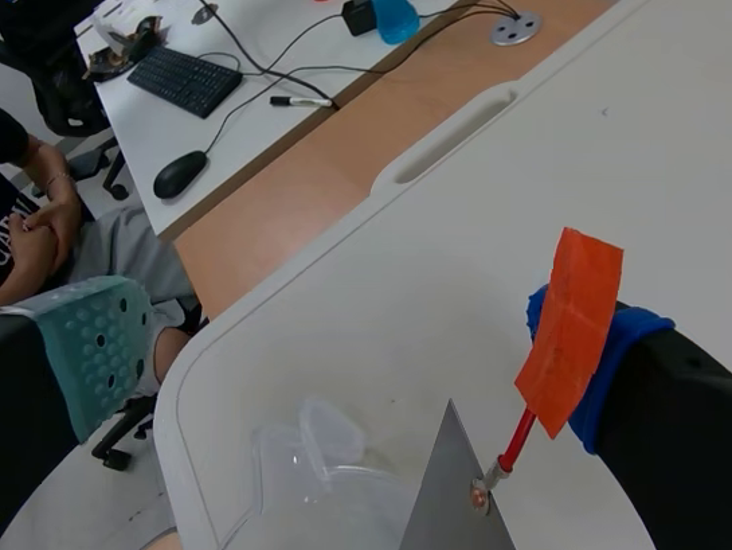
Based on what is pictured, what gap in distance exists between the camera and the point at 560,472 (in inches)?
8.82

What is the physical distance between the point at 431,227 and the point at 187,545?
225 millimetres

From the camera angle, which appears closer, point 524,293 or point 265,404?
point 524,293

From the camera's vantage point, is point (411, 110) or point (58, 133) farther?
point (58, 133)

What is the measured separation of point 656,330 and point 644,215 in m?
0.214

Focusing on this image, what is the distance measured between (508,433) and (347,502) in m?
0.086

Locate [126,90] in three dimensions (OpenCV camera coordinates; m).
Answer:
(-0.551, -0.425, 1.238)

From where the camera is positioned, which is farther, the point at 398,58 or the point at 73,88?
the point at 73,88

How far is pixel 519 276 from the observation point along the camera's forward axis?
0.284 meters

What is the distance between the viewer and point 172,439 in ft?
1.036

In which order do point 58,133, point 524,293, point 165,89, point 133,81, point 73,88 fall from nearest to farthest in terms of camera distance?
point 524,293 → point 165,89 → point 133,81 → point 73,88 → point 58,133

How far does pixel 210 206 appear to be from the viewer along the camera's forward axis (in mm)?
852

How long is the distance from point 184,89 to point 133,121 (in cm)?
14.6

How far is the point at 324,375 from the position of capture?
11.81 inches

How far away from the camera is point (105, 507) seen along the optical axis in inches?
59.22

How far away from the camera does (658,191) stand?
27.5cm

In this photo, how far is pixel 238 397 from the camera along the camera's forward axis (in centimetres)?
31.5

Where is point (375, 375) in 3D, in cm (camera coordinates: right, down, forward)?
(0.5, 5.5, 28.7)

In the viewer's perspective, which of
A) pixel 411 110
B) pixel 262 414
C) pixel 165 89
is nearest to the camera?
pixel 262 414

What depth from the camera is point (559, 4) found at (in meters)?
0.743

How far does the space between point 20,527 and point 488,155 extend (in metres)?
1.880

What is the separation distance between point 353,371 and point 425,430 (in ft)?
0.182

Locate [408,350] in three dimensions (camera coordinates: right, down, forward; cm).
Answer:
(2.4, 4.1, 28.7)
